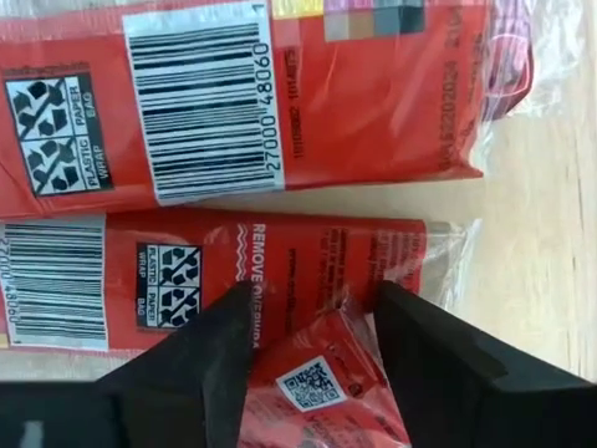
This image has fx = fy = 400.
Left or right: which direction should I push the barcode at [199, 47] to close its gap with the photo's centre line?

right

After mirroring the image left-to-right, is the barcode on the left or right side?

right

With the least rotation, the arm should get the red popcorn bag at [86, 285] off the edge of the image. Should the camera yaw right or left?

right

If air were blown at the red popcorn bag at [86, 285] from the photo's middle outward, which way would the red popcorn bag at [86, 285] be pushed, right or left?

left

